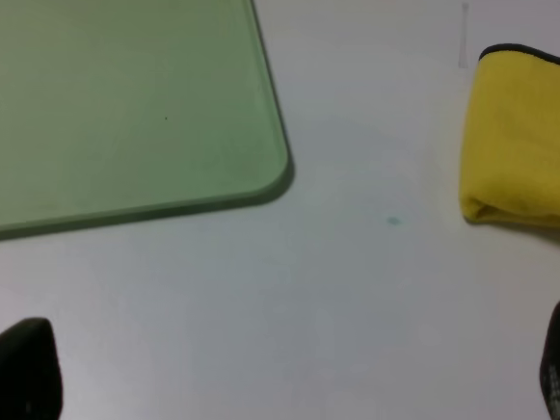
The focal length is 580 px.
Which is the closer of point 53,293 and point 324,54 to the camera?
point 53,293

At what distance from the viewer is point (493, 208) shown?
0.416 metres

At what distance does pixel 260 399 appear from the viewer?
1.164 ft

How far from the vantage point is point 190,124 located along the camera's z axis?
46.5 centimetres

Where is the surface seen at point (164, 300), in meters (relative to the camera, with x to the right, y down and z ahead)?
(-0.076, 0.059, 0.387)

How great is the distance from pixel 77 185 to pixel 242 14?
22.3 cm

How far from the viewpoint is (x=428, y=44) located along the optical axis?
52.1cm

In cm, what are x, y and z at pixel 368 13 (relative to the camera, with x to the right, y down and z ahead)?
(8.1, -18.0, 54.1)

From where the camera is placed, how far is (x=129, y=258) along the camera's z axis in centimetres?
40.3

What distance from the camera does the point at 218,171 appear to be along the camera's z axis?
44.1 cm

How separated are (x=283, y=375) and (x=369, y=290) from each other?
3.20 inches

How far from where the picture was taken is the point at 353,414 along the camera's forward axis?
1.152ft

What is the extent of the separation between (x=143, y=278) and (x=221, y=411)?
103mm

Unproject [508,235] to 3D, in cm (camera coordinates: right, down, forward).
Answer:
(16.1, 1.8, 41.9)

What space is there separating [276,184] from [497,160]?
0.156 m

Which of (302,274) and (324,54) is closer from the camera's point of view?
(302,274)

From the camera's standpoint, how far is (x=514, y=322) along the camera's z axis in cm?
38.4

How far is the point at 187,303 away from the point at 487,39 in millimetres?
352

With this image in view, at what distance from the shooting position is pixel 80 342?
0.371 metres

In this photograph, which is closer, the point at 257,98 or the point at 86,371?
the point at 86,371

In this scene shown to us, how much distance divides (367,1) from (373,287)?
293 mm
